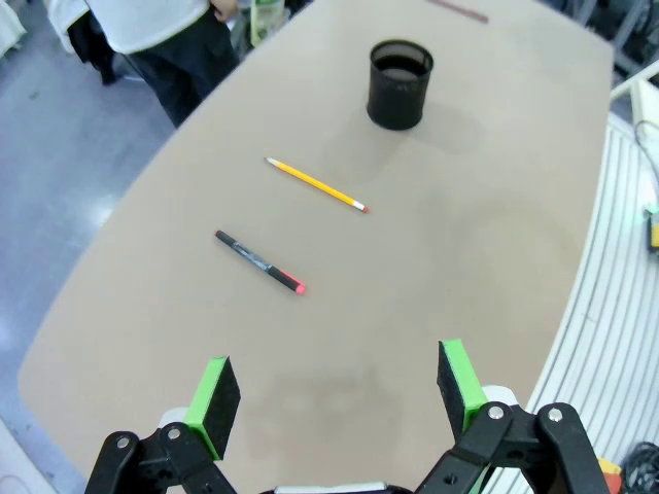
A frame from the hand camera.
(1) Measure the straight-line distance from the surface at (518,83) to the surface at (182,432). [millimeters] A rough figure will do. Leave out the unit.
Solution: 662
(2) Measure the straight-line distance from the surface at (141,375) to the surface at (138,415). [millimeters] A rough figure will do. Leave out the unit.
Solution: 51
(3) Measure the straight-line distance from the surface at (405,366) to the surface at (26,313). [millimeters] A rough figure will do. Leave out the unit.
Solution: 1893
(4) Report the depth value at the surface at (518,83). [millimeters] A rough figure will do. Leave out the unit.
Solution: 532
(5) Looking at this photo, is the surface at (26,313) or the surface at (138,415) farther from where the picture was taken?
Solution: surface at (26,313)
